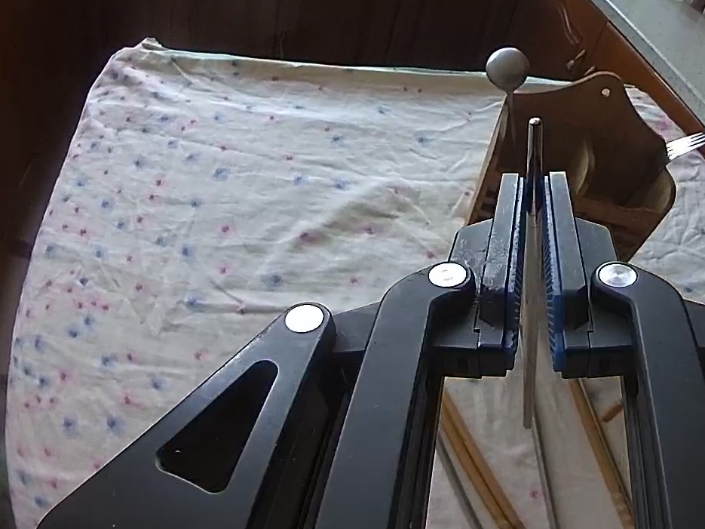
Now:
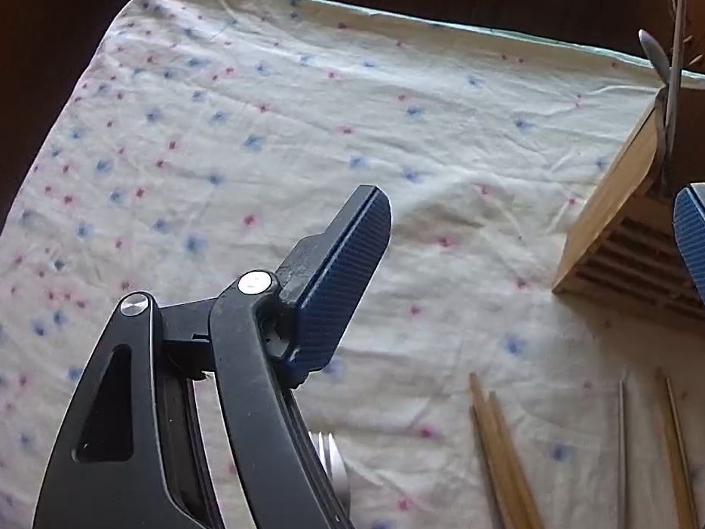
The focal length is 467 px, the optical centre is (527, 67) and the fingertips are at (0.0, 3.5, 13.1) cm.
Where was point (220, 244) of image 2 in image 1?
[206, 248]
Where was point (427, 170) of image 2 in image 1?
[351, 180]
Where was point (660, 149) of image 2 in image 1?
[504, 143]
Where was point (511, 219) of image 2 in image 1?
[419, 210]
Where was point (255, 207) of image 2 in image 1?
[229, 219]
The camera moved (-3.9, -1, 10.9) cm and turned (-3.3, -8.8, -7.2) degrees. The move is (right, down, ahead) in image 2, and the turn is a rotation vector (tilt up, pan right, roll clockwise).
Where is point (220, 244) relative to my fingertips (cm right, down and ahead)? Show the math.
In image 1: (206, 248)
Lens distortion: significant, but it mostly cancels in the depth
Without the rotation = (206, 248) rotated by (3.3, 8.8, 7.2) degrees = (291, 171)
Parallax in y = 171 - 244 = -73 px
Pixels from centre = 171 - 67 = 104 px
Depth = (focal length * move down - pixels from centre * move ahead) / parallax = (467 * (-1) - 104 * 10.9) / (-73) = (-467 - 1133.6) / (-73) = -1600.6 / (-73) = 21.9 cm
Right of the camera: about -18.3 cm
Down from the camera: about 10.5 cm
Offset = (right, down, depth) - fingertips = (-18.3, 10.5, 21.9) - (0.0, 3.5, 13.1) = (-18.3, 7.0, 8.8) cm
Between the fingers? no
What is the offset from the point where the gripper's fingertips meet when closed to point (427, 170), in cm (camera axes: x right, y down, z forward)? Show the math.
In image 1: (351, 180)
Lens distortion: too large to triangulate
Depth by eye: about 32.8 cm
Right of the camera: about -7.3 cm
Down from the camera: about 7.5 cm
Offset = (right, down, depth) - fingertips = (-7.3, 7.5, 32.8) - (0.0, 3.5, 13.1) = (-7.3, 4.0, 19.7) cm
Between the fingers? no
